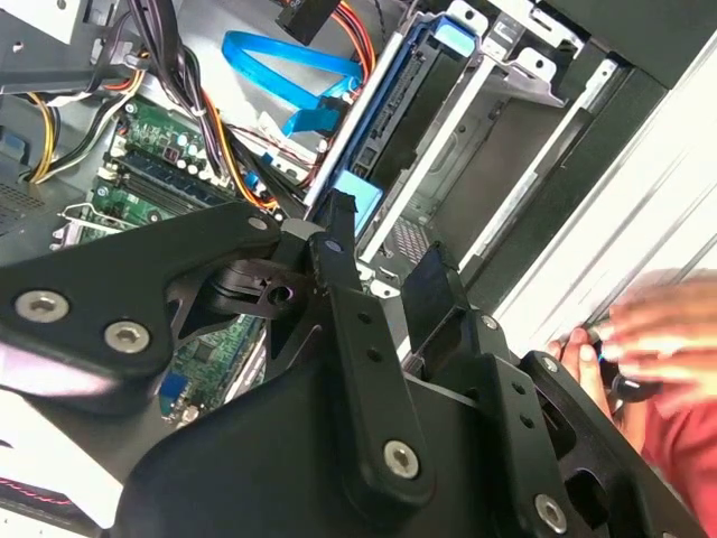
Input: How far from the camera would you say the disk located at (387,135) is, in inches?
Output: 7.9
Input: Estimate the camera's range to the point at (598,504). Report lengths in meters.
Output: 0.088
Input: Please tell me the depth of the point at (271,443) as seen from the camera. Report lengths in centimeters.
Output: 6.4
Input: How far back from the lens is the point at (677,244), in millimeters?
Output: 388
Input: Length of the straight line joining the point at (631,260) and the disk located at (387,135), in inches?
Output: 12.1
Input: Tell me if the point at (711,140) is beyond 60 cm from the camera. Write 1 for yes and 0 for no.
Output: 0
